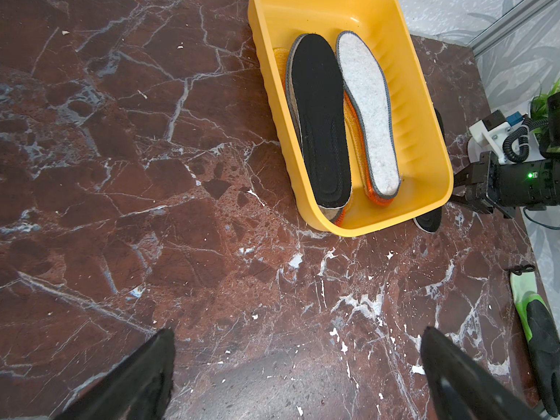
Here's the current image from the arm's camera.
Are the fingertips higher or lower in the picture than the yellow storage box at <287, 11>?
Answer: lower
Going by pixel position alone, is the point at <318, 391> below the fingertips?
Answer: yes
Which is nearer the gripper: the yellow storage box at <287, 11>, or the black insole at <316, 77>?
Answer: black insole
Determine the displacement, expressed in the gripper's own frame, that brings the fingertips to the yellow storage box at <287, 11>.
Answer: left by 0.018 m; up by 0.163 m; forward by 0.399 m
